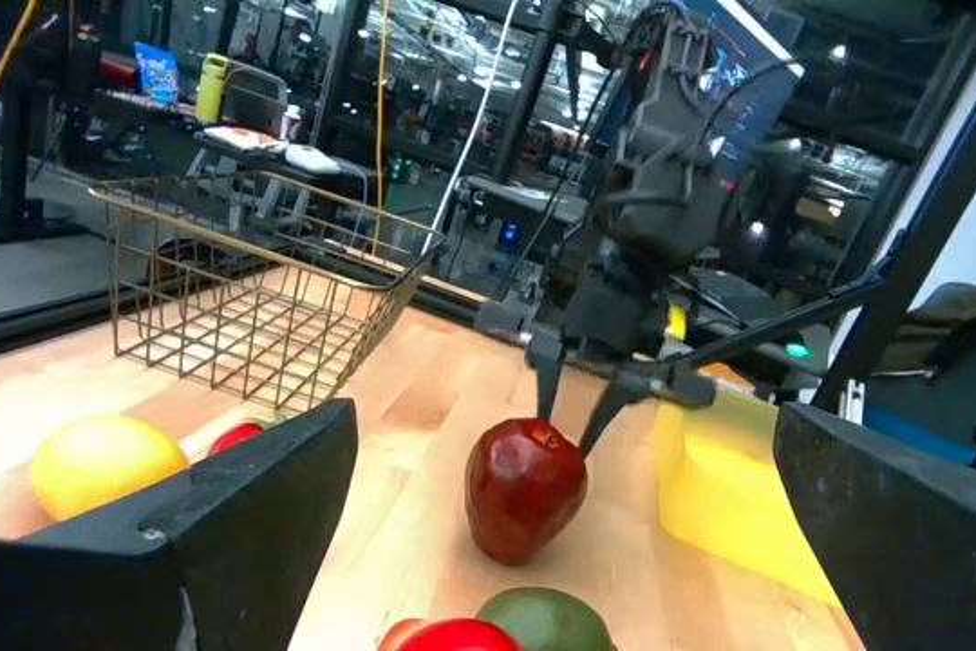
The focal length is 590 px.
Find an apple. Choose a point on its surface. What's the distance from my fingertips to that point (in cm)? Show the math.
Where the fingertips would meet: pixel (554, 433), depth ≈ 11.0 cm
Apple: pixel (525, 489), depth ≈ 33.5 cm
Ahead = object depth − fingertip depth = 33.5 − 11.0 = 22.5 cm
Right of the fingertips ≈ 0.4 cm
Down from the fingertips ≈ 7.1 cm
Straight-line distance = √(ahead² + right² + down²) = √(22.5² + 0.4² + 7.1²) = 23.6 cm
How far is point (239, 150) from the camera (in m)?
1.930
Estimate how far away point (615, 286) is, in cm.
39.2
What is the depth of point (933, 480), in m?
0.076
